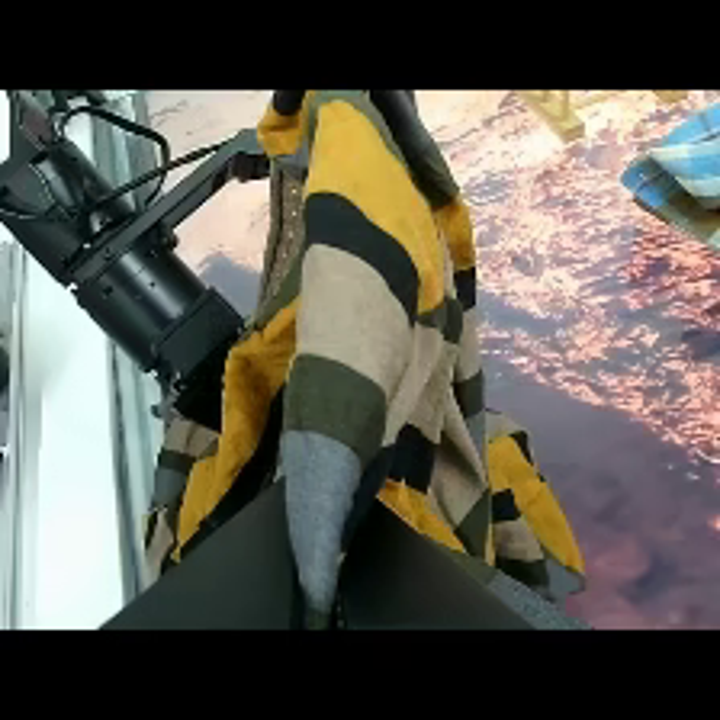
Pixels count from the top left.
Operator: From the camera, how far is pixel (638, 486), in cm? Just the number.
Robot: 45
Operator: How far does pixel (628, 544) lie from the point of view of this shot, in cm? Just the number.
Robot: 43
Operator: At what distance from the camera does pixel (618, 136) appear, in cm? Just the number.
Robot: 68
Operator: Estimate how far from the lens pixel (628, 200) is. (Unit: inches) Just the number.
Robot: 25
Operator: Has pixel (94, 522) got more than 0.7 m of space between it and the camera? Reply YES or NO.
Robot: NO.
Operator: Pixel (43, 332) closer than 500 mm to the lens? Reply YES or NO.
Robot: NO.
